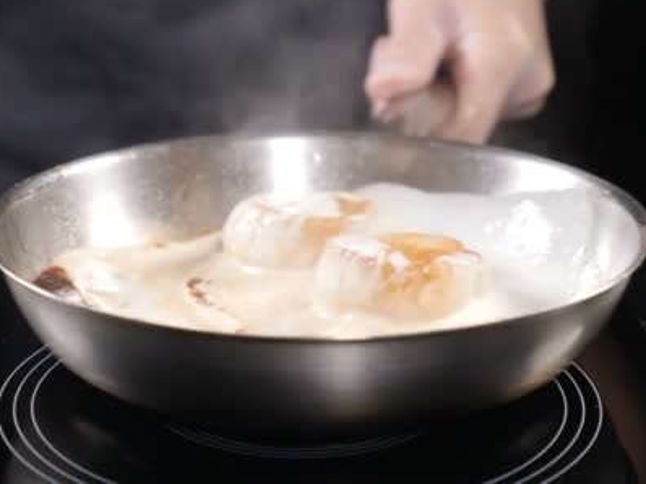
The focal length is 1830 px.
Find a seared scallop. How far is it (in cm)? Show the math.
Location: (396, 275)
Opposite edges: (315, 276), (484, 275)
Apparent size = √((484 - 315)² + (276 - 275)²) = 169 px
Real size ≈ 6.2 cm
Depth = focal length × real size / apparent size = 1830 × 6.2 / 169 = 67.1 cm
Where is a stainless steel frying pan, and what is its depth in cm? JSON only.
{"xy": [289, 363], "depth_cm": 59.6}
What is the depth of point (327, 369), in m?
0.60
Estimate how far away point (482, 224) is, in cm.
78.1
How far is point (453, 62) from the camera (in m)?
0.90
